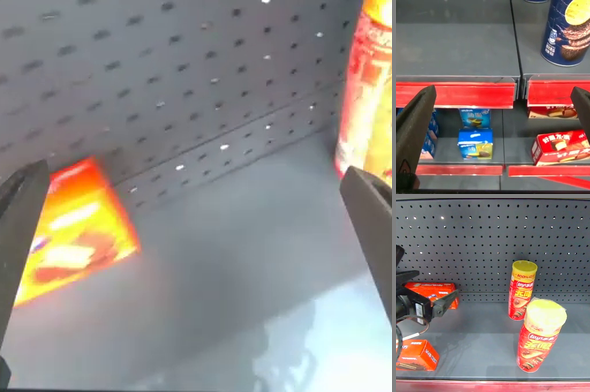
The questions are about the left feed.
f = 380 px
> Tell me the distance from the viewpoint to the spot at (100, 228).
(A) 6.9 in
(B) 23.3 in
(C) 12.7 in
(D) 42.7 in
(C)
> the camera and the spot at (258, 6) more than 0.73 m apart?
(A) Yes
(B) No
(B)
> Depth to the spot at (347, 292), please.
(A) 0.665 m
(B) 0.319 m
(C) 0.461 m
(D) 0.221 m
(B)
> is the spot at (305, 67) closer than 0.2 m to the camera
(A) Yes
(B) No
(B)
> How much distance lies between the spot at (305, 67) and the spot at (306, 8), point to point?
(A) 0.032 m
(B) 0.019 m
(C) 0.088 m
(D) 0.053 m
(D)
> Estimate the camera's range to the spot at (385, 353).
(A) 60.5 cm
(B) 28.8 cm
(B)
